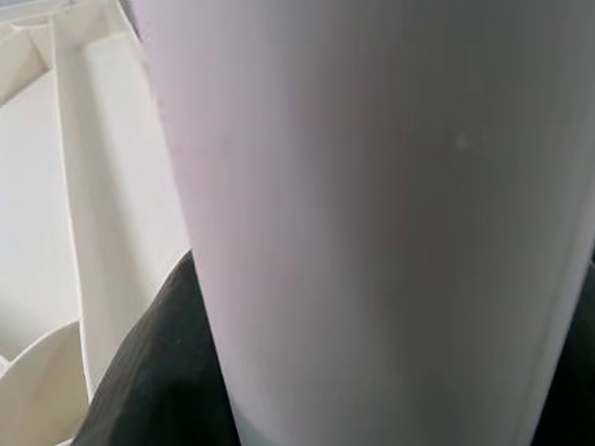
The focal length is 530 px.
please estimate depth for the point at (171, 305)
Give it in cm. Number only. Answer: 6.8
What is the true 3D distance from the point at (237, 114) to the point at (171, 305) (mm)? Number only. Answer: 33
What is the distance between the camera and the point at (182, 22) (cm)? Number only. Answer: 4.2
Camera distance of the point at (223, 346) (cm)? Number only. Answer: 5.9
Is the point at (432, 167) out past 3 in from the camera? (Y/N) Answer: N.
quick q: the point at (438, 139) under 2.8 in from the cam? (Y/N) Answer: Y.
